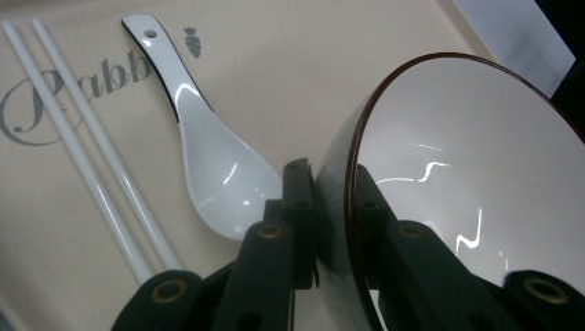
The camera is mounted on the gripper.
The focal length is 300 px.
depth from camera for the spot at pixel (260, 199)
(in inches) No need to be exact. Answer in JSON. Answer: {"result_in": 6}
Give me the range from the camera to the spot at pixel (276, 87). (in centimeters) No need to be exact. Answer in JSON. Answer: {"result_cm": 19}
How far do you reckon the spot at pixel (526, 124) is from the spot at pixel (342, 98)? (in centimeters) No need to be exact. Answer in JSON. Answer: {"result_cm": 11}
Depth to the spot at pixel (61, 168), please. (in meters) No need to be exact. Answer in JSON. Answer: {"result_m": 0.13}
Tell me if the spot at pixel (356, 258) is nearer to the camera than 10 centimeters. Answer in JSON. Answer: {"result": true}
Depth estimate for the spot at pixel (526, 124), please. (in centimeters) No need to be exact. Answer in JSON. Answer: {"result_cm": 15}
